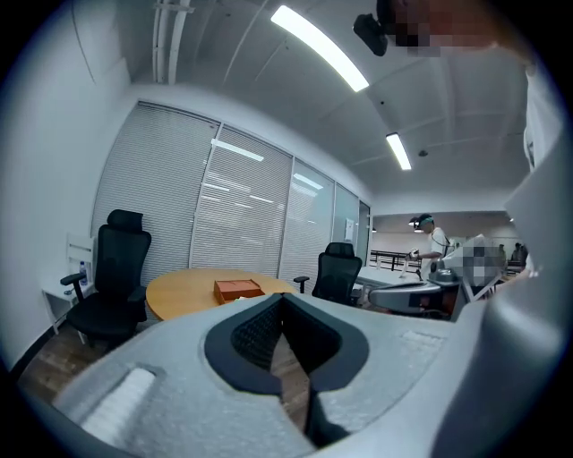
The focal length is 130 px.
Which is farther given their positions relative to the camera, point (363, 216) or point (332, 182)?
point (363, 216)

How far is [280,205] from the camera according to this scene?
1.85 m

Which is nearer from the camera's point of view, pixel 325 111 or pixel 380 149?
pixel 325 111

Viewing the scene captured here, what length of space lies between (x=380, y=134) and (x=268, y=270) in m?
3.64

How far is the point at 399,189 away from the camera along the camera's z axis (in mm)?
3405

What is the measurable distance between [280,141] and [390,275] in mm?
2605

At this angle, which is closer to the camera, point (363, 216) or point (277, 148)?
point (277, 148)

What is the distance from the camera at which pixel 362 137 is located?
8.452ft

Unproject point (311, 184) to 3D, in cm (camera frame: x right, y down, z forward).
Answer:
(42.9, -72.3, 222.6)

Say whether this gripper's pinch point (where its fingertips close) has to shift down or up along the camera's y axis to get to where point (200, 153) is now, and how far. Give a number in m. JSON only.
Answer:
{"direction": "up", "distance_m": 0.866}

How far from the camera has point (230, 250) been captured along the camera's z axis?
1.45 m

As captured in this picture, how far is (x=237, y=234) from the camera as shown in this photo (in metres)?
1.50

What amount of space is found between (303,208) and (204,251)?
1.51 metres

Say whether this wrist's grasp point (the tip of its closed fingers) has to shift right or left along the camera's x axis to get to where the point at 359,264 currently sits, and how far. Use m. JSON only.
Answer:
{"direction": "right", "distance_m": 0.816}

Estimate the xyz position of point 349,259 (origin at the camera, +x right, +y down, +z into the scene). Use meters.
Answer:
(0.737, 0.383, 1.459)

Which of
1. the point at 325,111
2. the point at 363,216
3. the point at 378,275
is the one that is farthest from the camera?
the point at 363,216

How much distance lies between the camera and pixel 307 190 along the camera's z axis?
2168 mm

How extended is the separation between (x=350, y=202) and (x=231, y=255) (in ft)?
9.23

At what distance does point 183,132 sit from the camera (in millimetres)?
1093

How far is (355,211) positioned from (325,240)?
1.43 meters

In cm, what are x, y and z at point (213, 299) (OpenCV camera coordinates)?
(-39.8, 39.8, 64.0)

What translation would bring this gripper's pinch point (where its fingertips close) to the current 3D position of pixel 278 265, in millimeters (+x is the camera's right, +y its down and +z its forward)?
(-106, 478, 1718)

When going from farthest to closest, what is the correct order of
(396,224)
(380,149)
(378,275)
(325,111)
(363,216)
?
(396,224) → (363,216) → (380,149) → (325,111) → (378,275)

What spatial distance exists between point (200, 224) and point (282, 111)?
2.19 metres

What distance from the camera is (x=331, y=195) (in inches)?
101.23

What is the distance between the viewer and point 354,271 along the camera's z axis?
1.39 metres

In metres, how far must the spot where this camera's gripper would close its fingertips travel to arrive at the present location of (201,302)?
0.72
